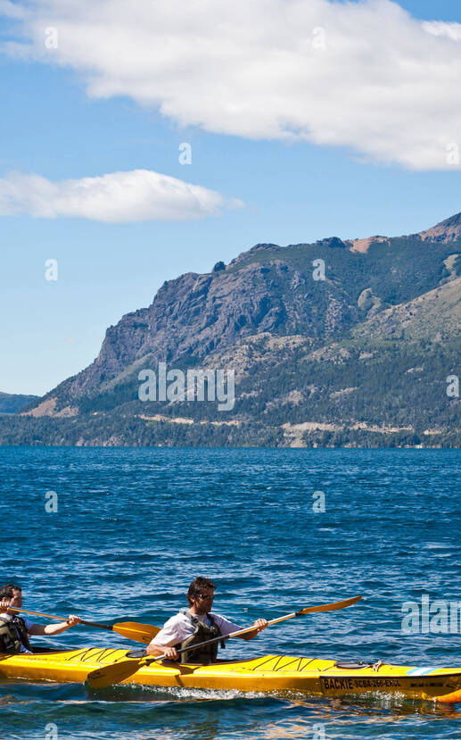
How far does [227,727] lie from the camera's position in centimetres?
1488

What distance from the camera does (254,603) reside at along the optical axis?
86.6ft

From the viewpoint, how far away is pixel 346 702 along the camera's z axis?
16166 mm

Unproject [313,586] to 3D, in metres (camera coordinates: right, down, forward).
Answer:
(2.57, 6.71, 29.75)

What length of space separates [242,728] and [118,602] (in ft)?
38.4

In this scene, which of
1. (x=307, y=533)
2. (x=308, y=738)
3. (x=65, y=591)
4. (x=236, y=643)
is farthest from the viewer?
(x=307, y=533)

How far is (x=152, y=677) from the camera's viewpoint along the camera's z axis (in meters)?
16.8

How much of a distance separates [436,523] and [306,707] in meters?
41.0

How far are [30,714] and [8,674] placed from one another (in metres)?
2.45

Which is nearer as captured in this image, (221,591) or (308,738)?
(308,738)

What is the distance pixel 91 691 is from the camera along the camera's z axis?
1674 centimetres

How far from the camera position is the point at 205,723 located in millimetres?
15155

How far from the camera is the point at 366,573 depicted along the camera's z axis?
33.0 m

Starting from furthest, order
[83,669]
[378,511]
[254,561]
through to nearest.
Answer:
[378,511] → [254,561] → [83,669]

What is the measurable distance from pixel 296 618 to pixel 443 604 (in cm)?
452

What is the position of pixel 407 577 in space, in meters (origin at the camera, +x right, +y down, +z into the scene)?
(5.94, 7.00, 32.50)

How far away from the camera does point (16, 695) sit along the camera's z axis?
662 inches

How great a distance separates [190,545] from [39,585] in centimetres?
1310

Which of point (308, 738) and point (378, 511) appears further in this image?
point (378, 511)

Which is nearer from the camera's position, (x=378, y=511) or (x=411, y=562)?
(x=411, y=562)

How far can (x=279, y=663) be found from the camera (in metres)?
16.8

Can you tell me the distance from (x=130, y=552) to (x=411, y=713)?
23726 millimetres

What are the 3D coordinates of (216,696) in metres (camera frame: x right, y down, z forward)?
(-0.25, 5.76, 16.73)
